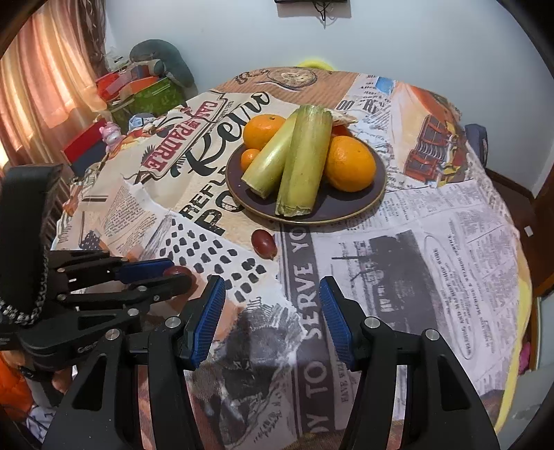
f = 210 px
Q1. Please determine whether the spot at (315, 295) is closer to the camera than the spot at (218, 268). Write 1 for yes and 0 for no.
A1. 1

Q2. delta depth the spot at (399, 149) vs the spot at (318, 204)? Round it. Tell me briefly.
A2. 5cm.

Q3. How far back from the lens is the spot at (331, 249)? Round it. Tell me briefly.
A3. Looks like 19cm.

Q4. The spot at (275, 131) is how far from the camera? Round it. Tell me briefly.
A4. 24cm or so.

